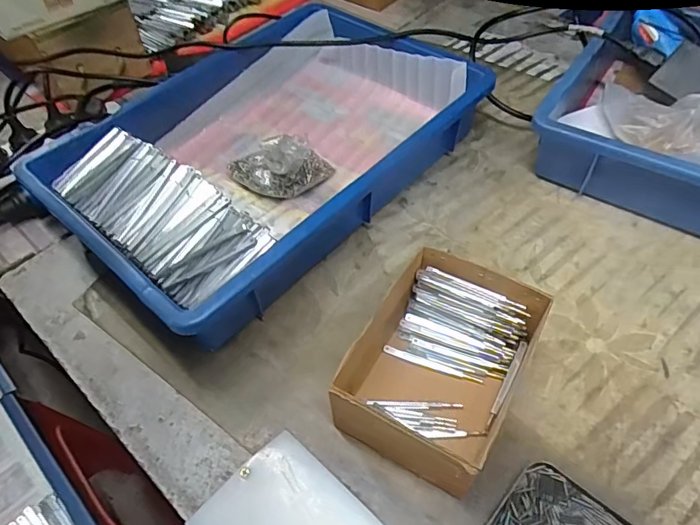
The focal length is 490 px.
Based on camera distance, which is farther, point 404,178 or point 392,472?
point 404,178

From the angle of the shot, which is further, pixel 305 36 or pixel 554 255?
pixel 305 36

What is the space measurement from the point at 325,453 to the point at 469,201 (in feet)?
0.986

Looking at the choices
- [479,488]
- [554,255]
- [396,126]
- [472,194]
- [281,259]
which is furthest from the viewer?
[396,126]

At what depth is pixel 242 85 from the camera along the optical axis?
59.8 cm

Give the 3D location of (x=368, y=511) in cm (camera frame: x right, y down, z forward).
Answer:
(1.3, 17.4, 33.8)

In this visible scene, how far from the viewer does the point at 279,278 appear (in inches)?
16.45

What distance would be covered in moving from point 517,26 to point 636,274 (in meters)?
0.433

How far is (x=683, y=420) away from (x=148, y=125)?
0.563m

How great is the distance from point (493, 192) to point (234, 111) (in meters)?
0.323

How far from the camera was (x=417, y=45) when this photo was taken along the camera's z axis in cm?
56.6

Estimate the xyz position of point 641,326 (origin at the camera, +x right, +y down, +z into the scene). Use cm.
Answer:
(25.2, 5.6, 42.6)

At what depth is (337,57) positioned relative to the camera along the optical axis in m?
0.651

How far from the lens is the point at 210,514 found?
1.093 ft

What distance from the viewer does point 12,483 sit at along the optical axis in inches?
19.83

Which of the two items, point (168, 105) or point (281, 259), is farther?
point (168, 105)

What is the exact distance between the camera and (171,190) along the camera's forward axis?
0.422m

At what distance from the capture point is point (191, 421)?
385 mm

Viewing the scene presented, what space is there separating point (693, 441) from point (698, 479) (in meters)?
0.028

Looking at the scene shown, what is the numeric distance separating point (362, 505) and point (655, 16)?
59.5 centimetres

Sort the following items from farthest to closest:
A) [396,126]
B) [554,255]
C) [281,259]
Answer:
[396,126]
[554,255]
[281,259]

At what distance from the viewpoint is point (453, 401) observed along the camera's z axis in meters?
0.388

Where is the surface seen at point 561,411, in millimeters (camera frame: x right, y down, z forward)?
(166, 117, 383)
